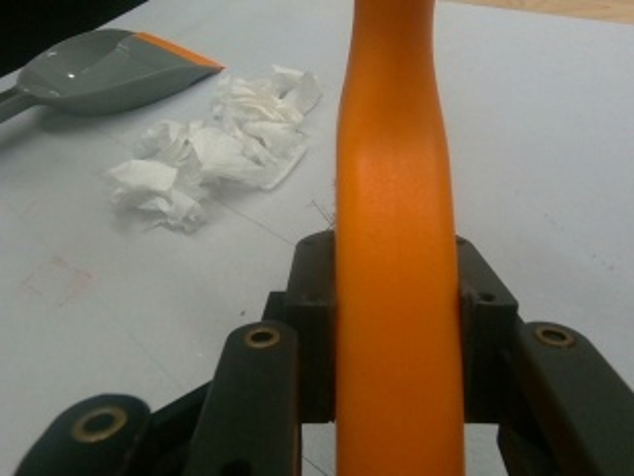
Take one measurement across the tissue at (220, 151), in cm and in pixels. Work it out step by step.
True size ≈ 15.8 cm
Edge pixels: (135, 208), (317, 87)
Apparent size = √((317 - 135)² + (208 - 87)²) = 219 px
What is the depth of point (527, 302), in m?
0.197
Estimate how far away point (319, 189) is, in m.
0.276
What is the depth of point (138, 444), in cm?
5.4
